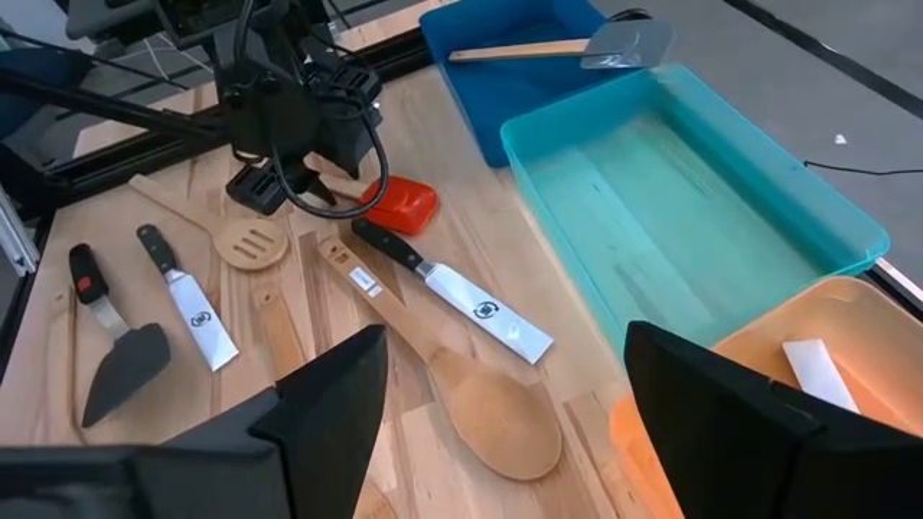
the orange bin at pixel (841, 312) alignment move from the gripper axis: 233 millimetres right, 83 millimetres down.
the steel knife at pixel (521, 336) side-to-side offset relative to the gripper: 29 millimetres right.
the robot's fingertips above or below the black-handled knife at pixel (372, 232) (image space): Below.
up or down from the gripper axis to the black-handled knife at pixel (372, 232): Down.
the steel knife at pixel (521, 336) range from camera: 378 millimetres.
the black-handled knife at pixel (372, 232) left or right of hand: Left.
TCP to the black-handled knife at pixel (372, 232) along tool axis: 347 millimetres.
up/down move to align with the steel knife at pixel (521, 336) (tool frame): 134 millimetres down.
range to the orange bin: 305 millimetres.
